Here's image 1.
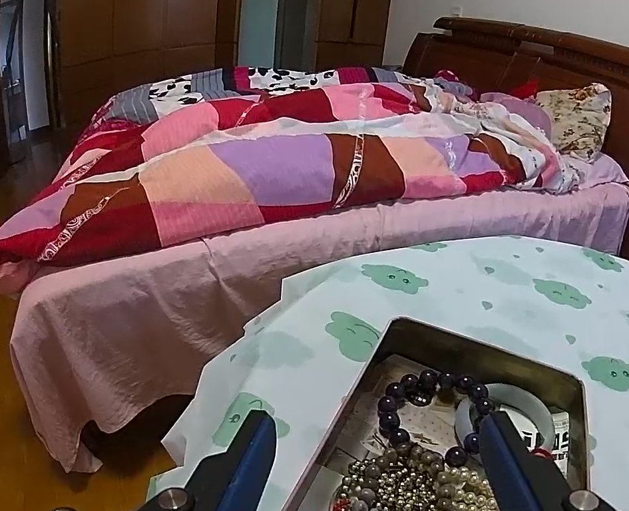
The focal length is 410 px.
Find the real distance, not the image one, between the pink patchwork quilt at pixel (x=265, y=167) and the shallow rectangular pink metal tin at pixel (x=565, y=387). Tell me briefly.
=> Approximately 693 mm.
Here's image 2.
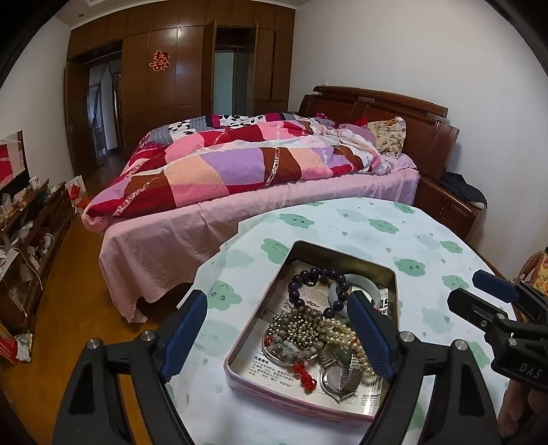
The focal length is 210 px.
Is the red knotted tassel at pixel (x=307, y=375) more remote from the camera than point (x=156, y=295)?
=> No.
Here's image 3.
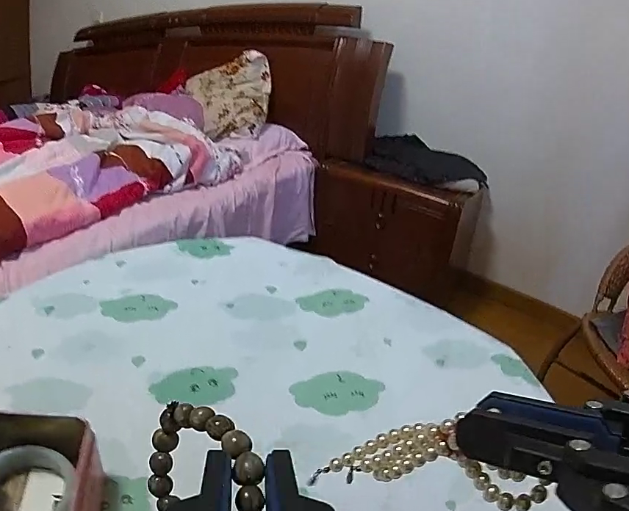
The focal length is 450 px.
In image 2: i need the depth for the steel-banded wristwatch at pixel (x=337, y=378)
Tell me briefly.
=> Roughly 166 mm.
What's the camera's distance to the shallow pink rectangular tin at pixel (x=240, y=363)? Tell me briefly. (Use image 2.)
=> Close to 174 mm.
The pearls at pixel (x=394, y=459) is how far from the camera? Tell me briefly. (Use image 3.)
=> 174 mm, roughly.
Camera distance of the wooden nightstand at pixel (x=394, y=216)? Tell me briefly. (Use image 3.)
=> Its depth is about 1478 mm.
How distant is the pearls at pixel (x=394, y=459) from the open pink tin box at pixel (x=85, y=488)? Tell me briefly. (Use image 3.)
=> 153 mm
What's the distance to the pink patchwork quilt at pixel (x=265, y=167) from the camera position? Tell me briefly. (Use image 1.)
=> Its depth is about 812 mm.
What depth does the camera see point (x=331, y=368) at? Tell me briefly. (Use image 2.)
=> 175 mm from the camera.
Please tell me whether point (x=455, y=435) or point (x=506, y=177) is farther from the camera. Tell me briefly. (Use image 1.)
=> Farther: point (x=506, y=177)
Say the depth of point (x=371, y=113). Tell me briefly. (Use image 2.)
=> Roughly 1592 mm from the viewpoint.
